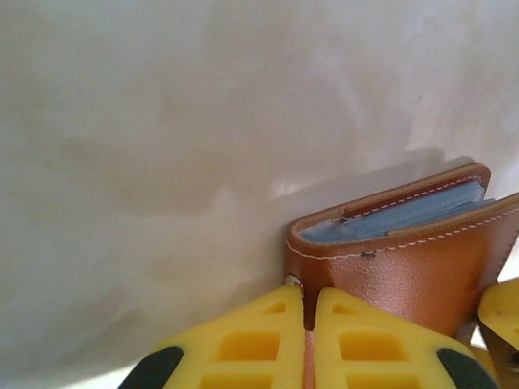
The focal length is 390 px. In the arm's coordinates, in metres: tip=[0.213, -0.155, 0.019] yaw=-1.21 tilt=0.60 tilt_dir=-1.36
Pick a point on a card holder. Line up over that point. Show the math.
Card holder: pixel (410, 262)
Where the gripper would land: (288, 282)
Gap right in the image ≈ 0.025 m
Gap up in the image ≈ 0.008 m
Image right, in the arm's axes = (cos(yaw), sin(yaw)) = (cos(-1.21), sin(-1.21)) = (0.353, -0.936)
Image up, in the arm's axes = (-sin(yaw), cos(yaw)) = (0.936, 0.353)
Move = gap right × image right + gap up × image up = 0.025 × (0.353, -0.936) + 0.008 × (0.936, 0.353) = (0.016, -0.021) m
Goal = tip + move = (0.213, -0.155) + (0.016, -0.021) = (0.229, -0.176) m
Distance to move = √(0.016² + (-0.021)²) = 0.026 m
Lined up to begin with (within 0.02 m)? 0.026 ≥ 0.02, so no
